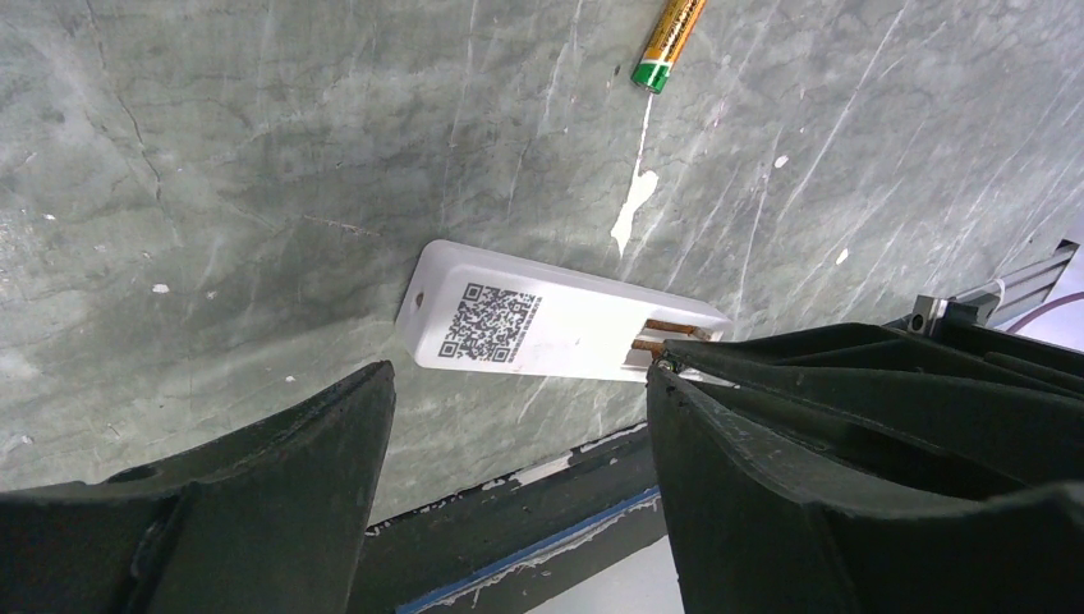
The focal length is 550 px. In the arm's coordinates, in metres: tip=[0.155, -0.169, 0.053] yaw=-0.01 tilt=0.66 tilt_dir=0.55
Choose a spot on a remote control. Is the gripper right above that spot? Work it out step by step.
Remote control: pixel (550, 325)
Going straight down, the gripper lands at: (473, 329)
Error right in the picture ≈ 0.027 m
Error up in the picture ≈ -0.007 m
Picture right, in the arm's axes = (cos(yaw), sin(yaw)) = (cos(-0.01), sin(-0.01)) = (1.000, -0.010)
Picture up, in the arm's axes = (-sin(yaw), cos(yaw)) = (0.010, 1.000)
Move = error right * picture right + error up * picture up = 0.027 * (1.000, -0.010) + (-0.007) * (0.010, 1.000) = (0.027, -0.007) m
Goal = tip + move = (0.155, -0.169) + (0.027, -0.007) = (0.182, -0.176) m
Length of the move = sqrt(0.027^2 + (-0.007)^2) = 0.028 m
Lined up (within 0.02 m)? 0.028 >= 0.02, so no
